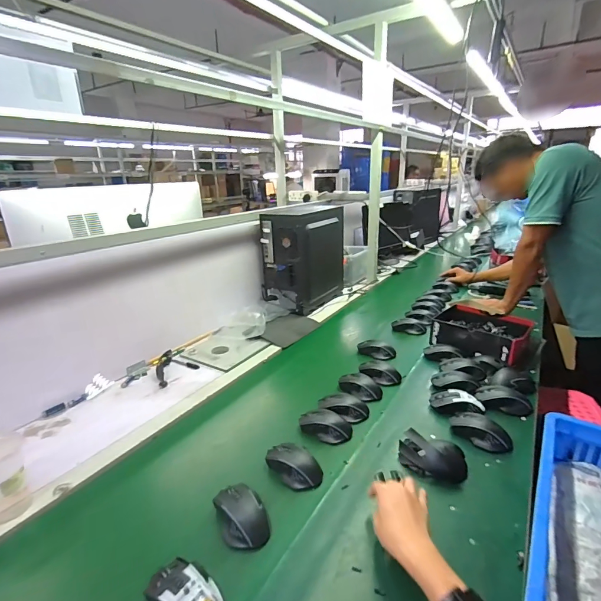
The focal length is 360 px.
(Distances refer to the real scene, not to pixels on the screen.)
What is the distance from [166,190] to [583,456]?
1.358 meters

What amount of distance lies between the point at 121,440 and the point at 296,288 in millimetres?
783

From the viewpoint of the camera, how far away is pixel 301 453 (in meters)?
0.696

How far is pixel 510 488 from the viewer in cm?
63.7

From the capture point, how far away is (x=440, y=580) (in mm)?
425

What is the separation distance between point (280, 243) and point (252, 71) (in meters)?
1.221

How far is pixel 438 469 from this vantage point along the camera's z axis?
2.147ft

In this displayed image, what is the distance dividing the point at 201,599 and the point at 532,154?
1517mm

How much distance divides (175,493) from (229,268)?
2.826 ft

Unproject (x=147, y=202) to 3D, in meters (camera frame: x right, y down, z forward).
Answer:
(-0.506, -0.324, 1.196)

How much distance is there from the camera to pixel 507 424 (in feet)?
2.572

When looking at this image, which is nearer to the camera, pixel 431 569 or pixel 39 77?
pixel 431 569

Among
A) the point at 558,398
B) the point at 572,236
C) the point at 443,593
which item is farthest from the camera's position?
the point at 558,398

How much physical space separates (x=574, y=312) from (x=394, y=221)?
131.8cm

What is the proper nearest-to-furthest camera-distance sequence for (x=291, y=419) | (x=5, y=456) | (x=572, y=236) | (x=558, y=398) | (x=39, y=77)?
(x=5, y=456) → (x=291, y=419) → (x=39, y=77) → (x=572, y=236) → (x=558, y=398)

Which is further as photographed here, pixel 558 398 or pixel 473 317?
pixel 558 398

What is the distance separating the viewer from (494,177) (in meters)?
1.428

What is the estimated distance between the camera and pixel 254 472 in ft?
2.291

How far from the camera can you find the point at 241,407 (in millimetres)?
842

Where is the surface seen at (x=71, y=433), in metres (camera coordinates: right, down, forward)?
(-0.515, 0.298, 0.815)

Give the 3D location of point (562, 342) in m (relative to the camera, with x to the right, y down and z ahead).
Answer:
(1.113, 0.177, 1.540)

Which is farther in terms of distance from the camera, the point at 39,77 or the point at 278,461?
the point at 39,77

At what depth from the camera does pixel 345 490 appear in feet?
2.109
